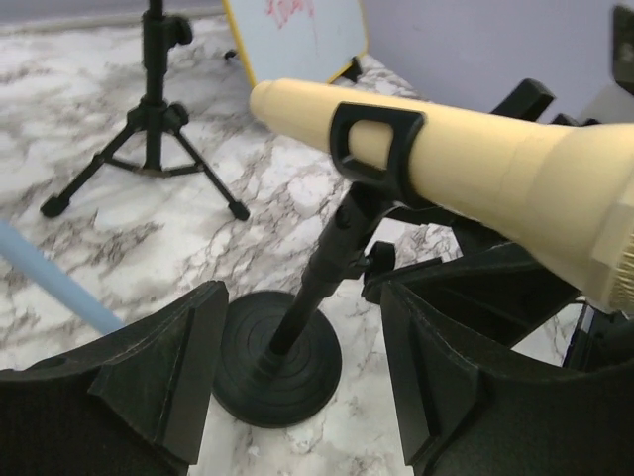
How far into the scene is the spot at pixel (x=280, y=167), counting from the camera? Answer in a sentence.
The spot at pixel (x=280, y=167) appears at a camera distance of 463 millimetres.
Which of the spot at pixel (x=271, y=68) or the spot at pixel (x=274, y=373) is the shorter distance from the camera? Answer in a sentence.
Of the spot at pixel (x=271, y=68) and the spot at pixel (x=274, y=373), the lower depth value goes to the spot at pixel (x=274, y=373).
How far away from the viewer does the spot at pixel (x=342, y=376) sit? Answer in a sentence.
The camera sees the spot at pixel (x=342, y=376) at a depth of 326 millimetres.
